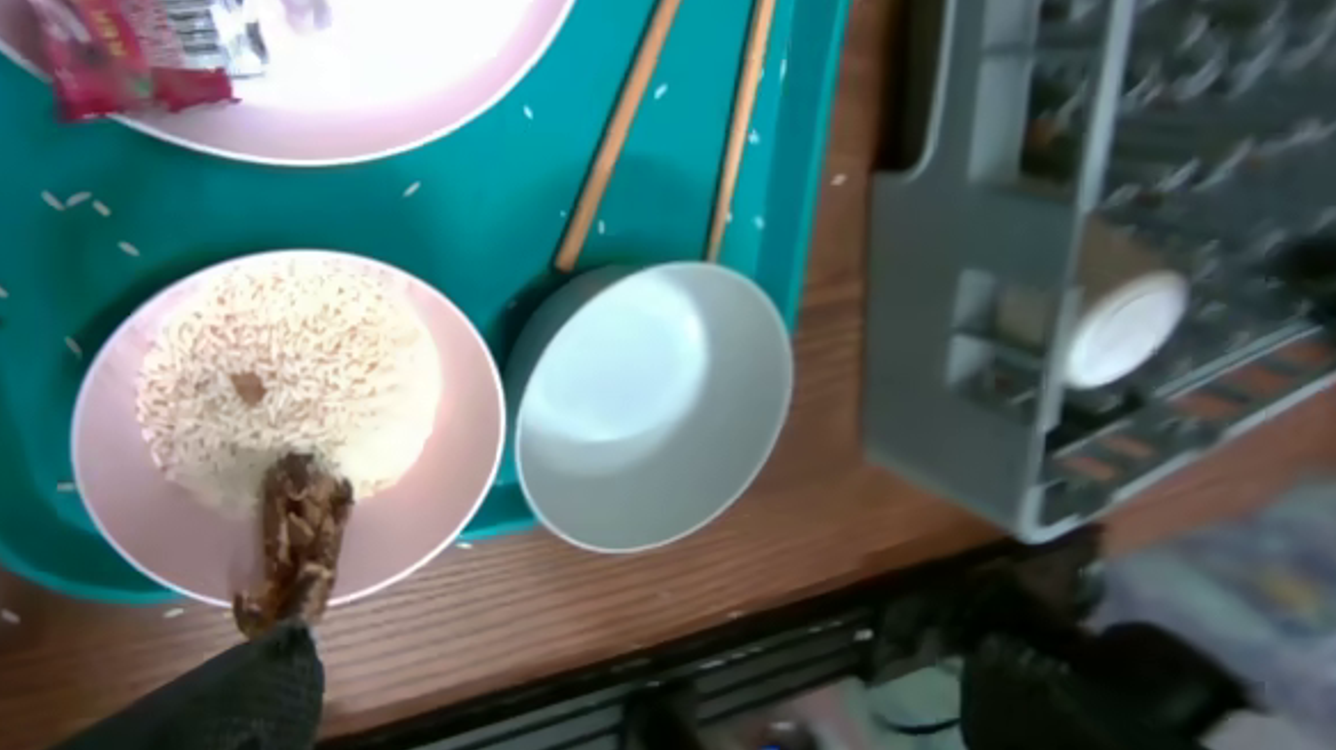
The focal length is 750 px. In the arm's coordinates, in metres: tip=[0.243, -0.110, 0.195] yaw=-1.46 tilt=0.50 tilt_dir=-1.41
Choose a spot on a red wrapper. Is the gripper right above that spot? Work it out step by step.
Red wrapper: pixel (129, 42)
Spot straight below the gripper: (368, 289)
Error right in the image ≈ -0.050 m
Error up in the image ≈ 0.074 m
Image right, in the arm's axes = (cos(yaw), sin(yaw)) = (cos(-1.46), sin(-1.46)) = (0.111, -0.994)
Image up, in the arm's axes = (-sin(yaw), cos(yaw)) = (0.994, 0.111)
Move = error right × image right + error up × image up = -0.050 × (0.111, -0.994) + 0.074 × (0.994, 0.111) = (0.068, 0.058) m
New position = tip + move = (0.243, -0.110) + (0.068, 0.058) = (0.311, -0.052) m
Distance to move = √(0.068² + 0.058²) = 0.089 m
Lined up (within 0.02 m)? 0.089 ≥ 0.02, so no
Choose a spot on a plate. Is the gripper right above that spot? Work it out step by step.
Plate: pixel (417, 90)
Spot straight below the gripper: (368, 289)
Error right in the image ≈ 0.024 m
Error up in the image ≈ 0.062 m
Image right, in the arm's axes = (cos(yaw), sin(yaw)) = (cos(-1.46), sin(-1.46)) = (0.111, -0.994)
Image up, in the arm's axes = (-sin(yaw), cos(yaw)) = (0.994, 0.111)
Move = error right × image right + error up × image up = 0.024 × (0.111, -0.994) + 0.062 × (0.994, 0.111) = (0.064, -0.017) m
New position = tip + move = (0.243, -0.110) + (0.064, -0.017) = (0.307, -0.127) m
Distance to move = √(0.064² + (-0.017)²) = 0.066 m
Lined up (within 0.02 m)? 0.066 ≥ 0.02, so no
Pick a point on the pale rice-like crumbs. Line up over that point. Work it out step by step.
Pale rice-like crumbs: pixel (277, 387)
Spot straight below the gripper: (368, 289)
Error right in the image ≈ -0.033 m
Error up in the image ≈ -0.028 m
Image right, in the arm's axes = (cos(yaw), sin(yaw)) = (cos(-1.46), sin(-1.46)) = (0.111, -0.994)
Image up, in the arm's axes = (-sin(yaw), cos(yaw)) = (0.994, 0.111)
Move = error right × image right + error up × image up = -0.033 × (0.111, -0.994) + (-0.028) × (0.994, 0.111) = (-0.031, 0.030) m
New position = tip + move = (0.243, -0.110) + (-0.031, 0.030) = (0.212, -0.080) m
Distance to move = √((-0.031)² + 0.030²) = 0.043 m
Lined up before moving (within 0.02 m)? 0.043 ≥ 0.02, so no
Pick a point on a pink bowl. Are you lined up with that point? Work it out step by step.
Pink bowl: pixel (140, 536)
Spot straight below the gripper: (368, 289)
Error right in the image ≈ -0.078 m
Error up in the image ≈ -0.061 m
Image right, in the arm's axes = (cos(yaw), sin(yaw)) = (cos(-1.46), sin(-1.46)) = (0.111, -0.994)
Image up, in the arm's axes = (-sin(yaw), cos(yaw)) = (0.994, 0.111)
Move = error right × image right + error up × image up = -0.078 × (0.111, -0.994) + (-0.061) × (0.994, 0.111) = (-0.069, 0.071) m
New position = tip + move = (0.243, -0.110) + (-0.069, 0.071) = (0.174, -0.039) m
Distance to move = √((-0.069)² + 0.071²) = 0.099 m
Lined up (within 0.02 m)? 0.099 ≥ 0.02, so no
